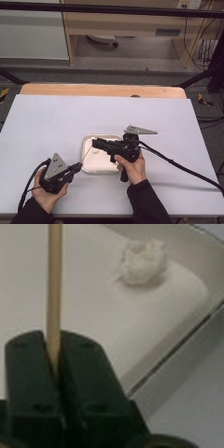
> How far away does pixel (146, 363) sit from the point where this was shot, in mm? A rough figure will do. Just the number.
202
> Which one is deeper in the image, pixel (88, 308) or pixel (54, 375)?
pixel (88, 308)
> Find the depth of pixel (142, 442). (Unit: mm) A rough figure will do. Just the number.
73
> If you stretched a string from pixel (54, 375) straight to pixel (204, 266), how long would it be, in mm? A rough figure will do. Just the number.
161
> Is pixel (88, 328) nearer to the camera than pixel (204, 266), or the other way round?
pixel (88, 328)
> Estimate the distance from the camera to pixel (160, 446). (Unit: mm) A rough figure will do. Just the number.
73
